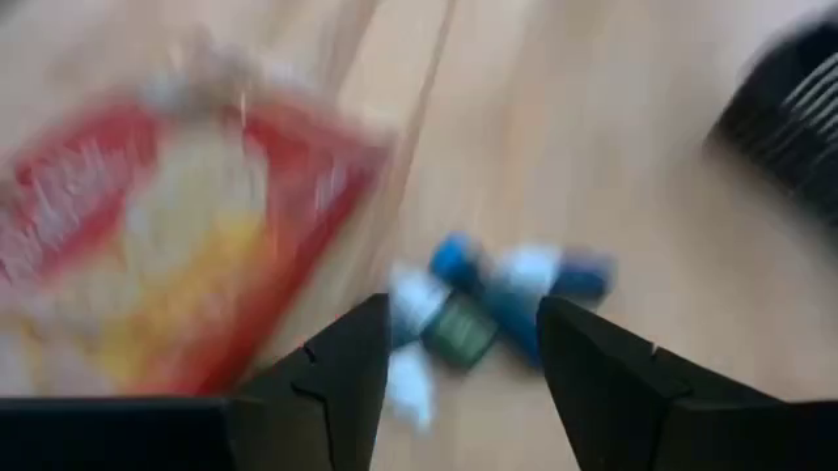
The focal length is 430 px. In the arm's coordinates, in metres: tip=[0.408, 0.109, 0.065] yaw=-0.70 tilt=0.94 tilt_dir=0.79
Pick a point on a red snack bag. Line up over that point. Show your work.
Red snack bag: at (144, 236)
Spot straight below the gripper: (435, 366)
Gap right in the image ≈ -0.098 m
Gap up in the image ≈ 0.031 m
Image right, in the arm's axes = (cos(yaw), sin(yaw)) = (cos(-0.70), sin(-0.70)) = (0.765, -0.644)
Image up, in the arm's axes = (-sin(yaw), cos(yaw)) = (0.644, 0.765)
Move = gap right × image right + gap up × image up = -0.098 × (0.765, -0.644) + 0.031 × (0.644, 0.765) = (-0.055, 0.087) m
Target = tip + move = (0.408, 0.109) + (-0.055, 0.087) = (0.353, 0.196) m
Length of the move = √((-0.055)² + 0.087²) = 0.103 m
Already lined up (within 0.02 m)? 0.103 ≥ 0.02, so no
